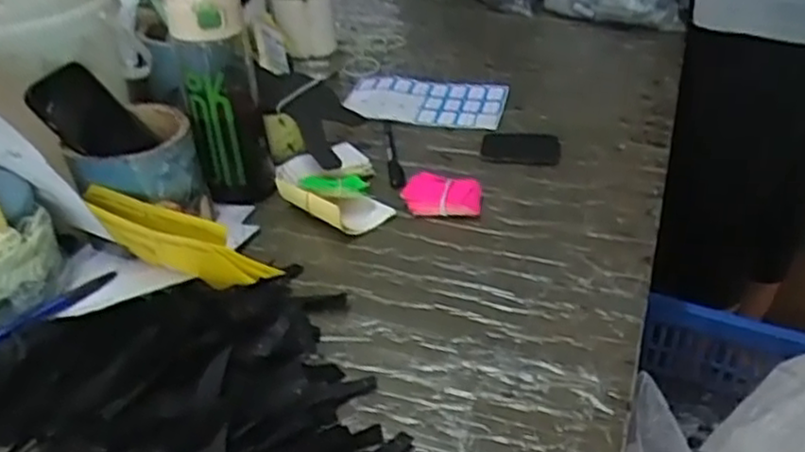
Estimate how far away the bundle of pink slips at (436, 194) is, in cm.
73.5
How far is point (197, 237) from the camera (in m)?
0.607
